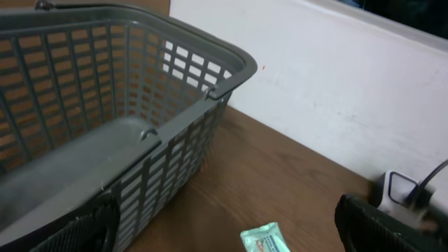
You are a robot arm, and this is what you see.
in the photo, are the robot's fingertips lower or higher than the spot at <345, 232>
higher

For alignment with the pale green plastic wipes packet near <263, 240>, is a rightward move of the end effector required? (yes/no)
yes

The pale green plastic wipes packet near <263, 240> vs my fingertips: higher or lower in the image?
lower

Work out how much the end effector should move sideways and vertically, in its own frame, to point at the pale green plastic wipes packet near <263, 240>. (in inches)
2.7 inches right and 11.5 inches down

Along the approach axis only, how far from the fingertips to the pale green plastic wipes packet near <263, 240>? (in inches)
approx. 8.1 inches

